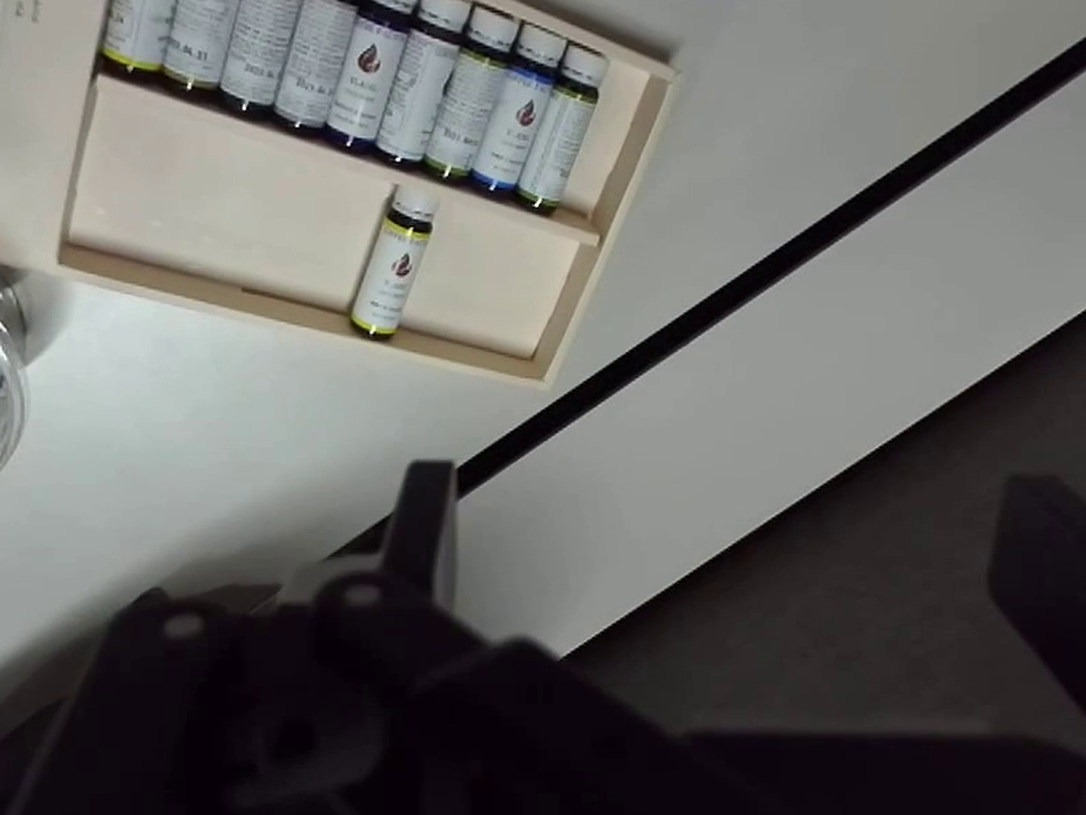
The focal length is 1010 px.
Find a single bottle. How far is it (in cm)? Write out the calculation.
Location: (391, 271)
Endpoints: (367, 338), (420, 190)
Size in pixels = √((420 - 367)² + (338 - 190)²) = 157 px
Physical size ≈ 8.2 cm
Distance = focal length × physical size / size in pixels = 1010 × 8.2 / 157 = 52.8 cm
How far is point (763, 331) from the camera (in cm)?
59.5
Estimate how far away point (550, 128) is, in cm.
47.9
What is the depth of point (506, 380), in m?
0.540
